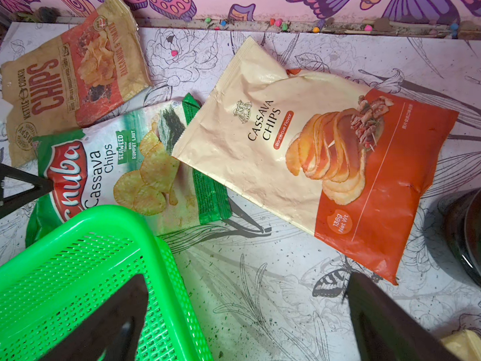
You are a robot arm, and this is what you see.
<question>Looking down from my wrist, is the cream-and-orange bag at 322,147 off to my left? (yes/no)</question>
<answer>no</answer>
<question>Is the basket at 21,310 within a radius of 890 mm around the gripper fingertips? (yes/no)</question>
<answer>yes</answer>
<question>300 mm forward along the gripper axis — would that still leave it short of the cream-and-orange bag at 322,147? (yes/no)</question>
<answer>no</answer>
